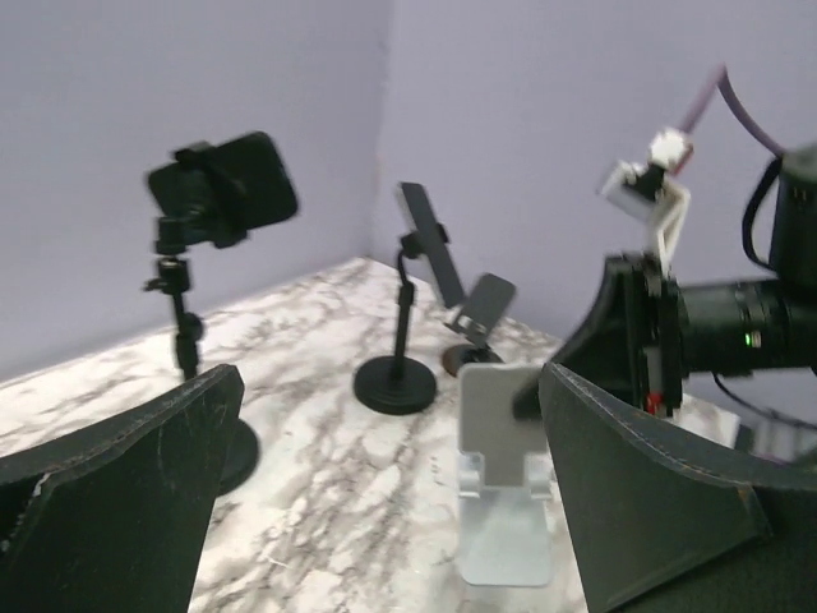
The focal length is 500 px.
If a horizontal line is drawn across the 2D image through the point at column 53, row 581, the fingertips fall above it.
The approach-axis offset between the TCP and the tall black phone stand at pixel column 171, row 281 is 20 cm.
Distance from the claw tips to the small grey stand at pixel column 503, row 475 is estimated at 23 cm.
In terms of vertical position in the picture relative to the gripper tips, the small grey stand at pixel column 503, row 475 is further down.
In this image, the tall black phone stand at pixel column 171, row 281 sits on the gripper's left.
